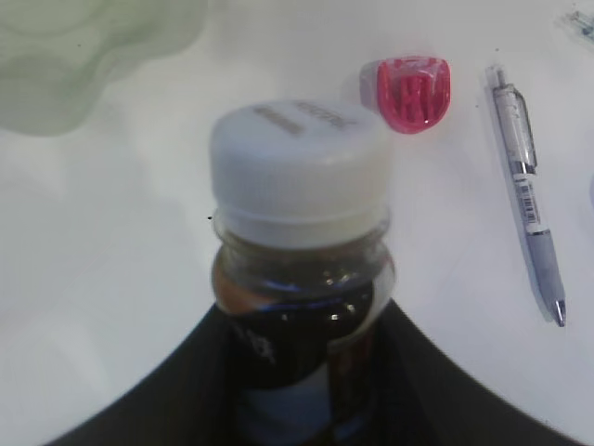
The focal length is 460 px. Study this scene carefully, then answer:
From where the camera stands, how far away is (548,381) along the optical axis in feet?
0.87

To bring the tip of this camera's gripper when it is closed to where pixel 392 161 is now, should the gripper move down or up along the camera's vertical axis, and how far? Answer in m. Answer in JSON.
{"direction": "up", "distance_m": 0.058}

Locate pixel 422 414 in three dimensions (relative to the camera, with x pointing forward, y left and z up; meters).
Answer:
(0.072, -0.020, -0.033)

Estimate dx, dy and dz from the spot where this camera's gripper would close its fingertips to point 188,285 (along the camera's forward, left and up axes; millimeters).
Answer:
(137, 63, -12)

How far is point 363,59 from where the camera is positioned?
25.8 centimetres

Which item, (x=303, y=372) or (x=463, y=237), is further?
(x=463, y=237)

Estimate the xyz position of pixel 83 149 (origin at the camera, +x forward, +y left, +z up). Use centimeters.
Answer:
(25.4, 11.8, 3.3)

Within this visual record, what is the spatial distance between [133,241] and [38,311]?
0.211ft

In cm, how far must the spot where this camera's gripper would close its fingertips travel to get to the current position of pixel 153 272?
15.9

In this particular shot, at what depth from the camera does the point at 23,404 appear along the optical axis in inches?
10.04

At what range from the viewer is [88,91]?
25.3 cm

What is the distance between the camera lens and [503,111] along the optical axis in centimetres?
25.5

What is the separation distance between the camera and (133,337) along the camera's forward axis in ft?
0.84

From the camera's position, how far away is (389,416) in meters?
0.10

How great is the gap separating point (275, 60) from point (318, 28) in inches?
1.20

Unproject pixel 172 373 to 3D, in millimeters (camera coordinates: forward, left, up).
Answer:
(81, 22, -29)

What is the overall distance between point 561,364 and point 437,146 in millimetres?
144

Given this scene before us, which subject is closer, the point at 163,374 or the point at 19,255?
the point at 163,374

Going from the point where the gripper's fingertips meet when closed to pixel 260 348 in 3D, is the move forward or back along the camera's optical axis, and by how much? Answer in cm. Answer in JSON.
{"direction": "back", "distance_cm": 3.4}

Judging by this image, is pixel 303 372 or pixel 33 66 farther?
pixel 33 66

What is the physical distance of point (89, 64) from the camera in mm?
251

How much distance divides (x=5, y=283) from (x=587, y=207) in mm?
330

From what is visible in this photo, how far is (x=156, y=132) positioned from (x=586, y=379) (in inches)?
11.12

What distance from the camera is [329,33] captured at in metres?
0.26
